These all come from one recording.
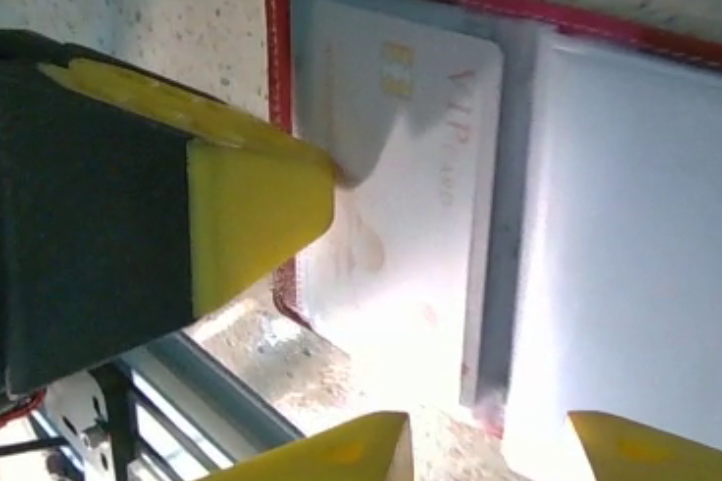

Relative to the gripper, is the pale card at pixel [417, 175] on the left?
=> yep
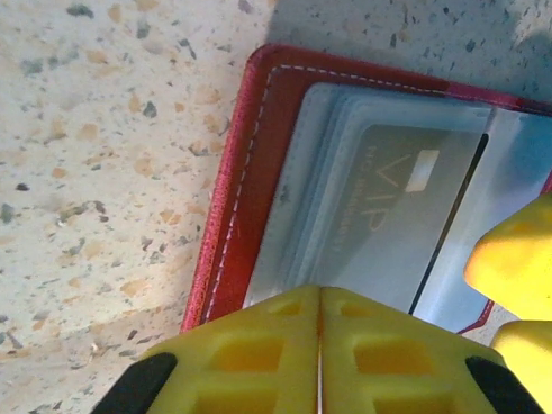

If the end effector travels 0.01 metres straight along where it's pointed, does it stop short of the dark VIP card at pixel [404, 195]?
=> yep
